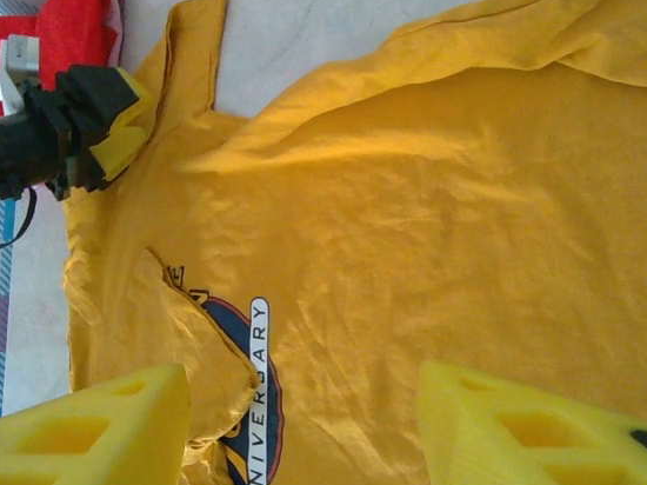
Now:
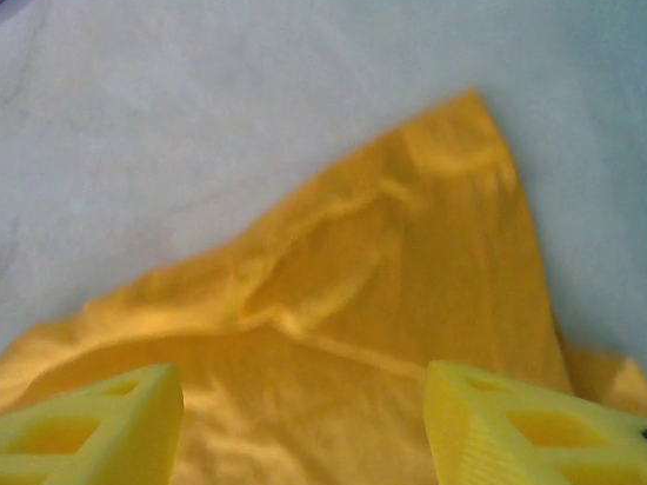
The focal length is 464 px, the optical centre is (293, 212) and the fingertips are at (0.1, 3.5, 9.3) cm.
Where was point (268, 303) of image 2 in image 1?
[584, 32]
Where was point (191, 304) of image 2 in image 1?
[503, 28]
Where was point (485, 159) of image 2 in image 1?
out of view
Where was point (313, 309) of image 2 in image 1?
[633, 40]
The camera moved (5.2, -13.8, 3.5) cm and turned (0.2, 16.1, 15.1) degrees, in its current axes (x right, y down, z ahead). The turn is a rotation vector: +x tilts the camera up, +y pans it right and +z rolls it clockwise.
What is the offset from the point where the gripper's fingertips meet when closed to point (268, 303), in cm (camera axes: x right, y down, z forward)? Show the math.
Match in image 1: (584, 32)
Lens distortion: small
Without the rotation = (584, 32) rotated by (-0.2, -16.1, -15.1) degrees = (379, 7)
Disparity in y = 7 - 303 = -296 px
Pixels from centre = 7 - 212 = -205 px
Depth = (focal length × move down - pixels from centre × move ahead) / disparity = (464 × (-13.8) - (-205) × 3.5) / (-296) = (-6403.2 - (-717.5)) / (-296) = -5685.7 / (-296) = 19.2 cm
Right of the camera = (x - centre x) × depth / focal length = (268 - 293) × 19.2 / 464 = -1.0 cm
Down from the camera = (y - centre y) × depth / focal length = (303 - 212) × 19.2 / 464 = 3.8 cm
Offset = (right, down, depth) - fingertips = (-1.0, 3.8, 19.2) - (0.1, 3.5, 9.3) = (-1.1, 0.3, 9.9) cm
Between the fingers? no
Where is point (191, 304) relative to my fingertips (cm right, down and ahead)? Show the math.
Match in image 1: (503, 28)
Lens distortion: small
Without the rotation = (503, 28) rotated by (-0.2, -16.1, -15.1) degrees = (312, 13)
Disparity in y = 13 - 304 = -291 px
Pixels from centre = 13 - 212 = -199 px
Depth = (focal length × move down - pixels from centre × move ahead) / disparity = (464 × (-13.8) - (-199) × 3.5) / (-291) = (-6403.2 - (-696.5)) / (-291) = -5706.7 / (-291) = 19.6 cm
Right of the camera = (x - centre x) × depth / focal length = (191 - 293) × 19.6 / 464 = -4.3 cm
Down from the camera = (y - centre y) × depth / focal length = (304 - 212) × 19.6 / 464 = 3.9 cm
Offset = (right, down, depth) - fingertips = (-4.3, 3.9, 19.6) - (0.1, 3.5, 9.3) = (-4.4, 0.4, 10.3) cm
Between the fingers? no
